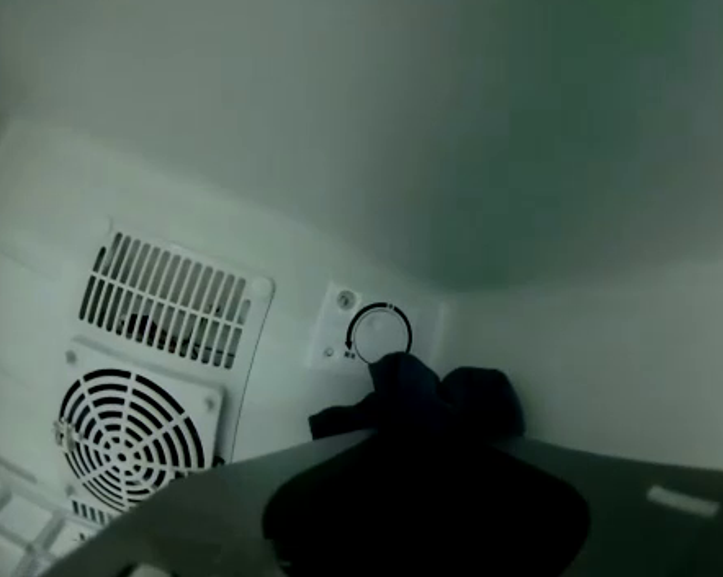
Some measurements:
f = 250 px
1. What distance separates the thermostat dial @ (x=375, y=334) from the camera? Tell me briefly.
About 15.2 cm from the camera.
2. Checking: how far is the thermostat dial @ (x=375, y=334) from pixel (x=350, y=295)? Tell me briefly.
Just about 2.9 cm.
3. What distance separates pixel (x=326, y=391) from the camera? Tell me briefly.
Looks like 13.7 cm.
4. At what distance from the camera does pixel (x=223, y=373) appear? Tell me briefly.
Roughly 11.9 cm.
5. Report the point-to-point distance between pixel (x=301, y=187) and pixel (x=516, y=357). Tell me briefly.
roughly 13.9 cm
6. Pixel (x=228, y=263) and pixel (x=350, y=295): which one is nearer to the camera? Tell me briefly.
The nearer one is pixel (x=228, y=263).
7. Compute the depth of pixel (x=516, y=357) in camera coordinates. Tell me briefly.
The camera is 11.5 cm from pixel (x=516, y=357).
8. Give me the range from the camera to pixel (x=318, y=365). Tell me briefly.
Roughly 13.7 cm.
